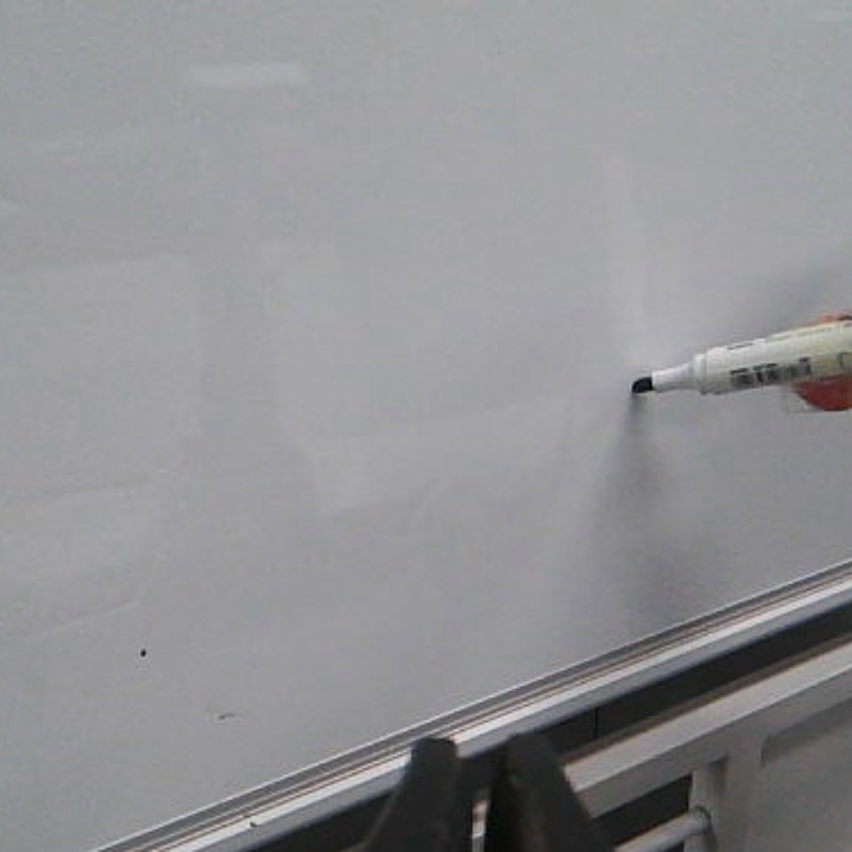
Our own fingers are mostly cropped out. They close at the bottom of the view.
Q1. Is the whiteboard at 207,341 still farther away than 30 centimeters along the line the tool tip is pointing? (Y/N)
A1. N

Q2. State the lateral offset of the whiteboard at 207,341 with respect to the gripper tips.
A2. Looks like 6.4 centimeters left.

